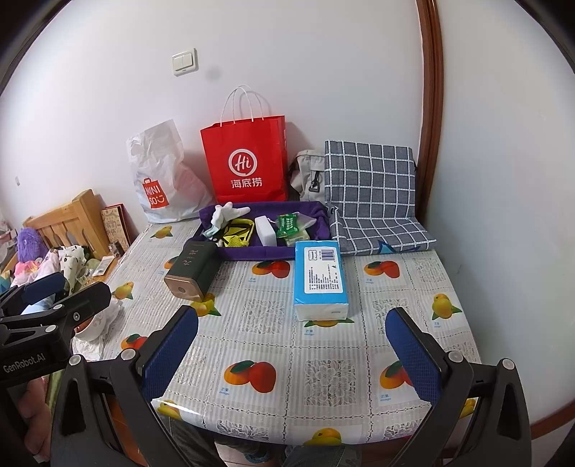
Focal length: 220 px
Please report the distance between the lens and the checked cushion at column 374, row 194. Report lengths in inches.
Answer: I'd say 22.2in.
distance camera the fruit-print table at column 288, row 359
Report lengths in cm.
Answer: 32.2cm.
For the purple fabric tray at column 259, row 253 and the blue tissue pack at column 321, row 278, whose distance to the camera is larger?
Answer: I'd go with the purple fabric tray.
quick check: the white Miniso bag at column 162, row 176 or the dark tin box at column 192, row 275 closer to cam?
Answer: The dark tin box is closer to the camera.
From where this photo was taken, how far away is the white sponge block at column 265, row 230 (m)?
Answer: The camera is 0.505m from the white sponge block at column 265, row 230.
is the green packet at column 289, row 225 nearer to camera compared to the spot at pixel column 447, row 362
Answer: No.
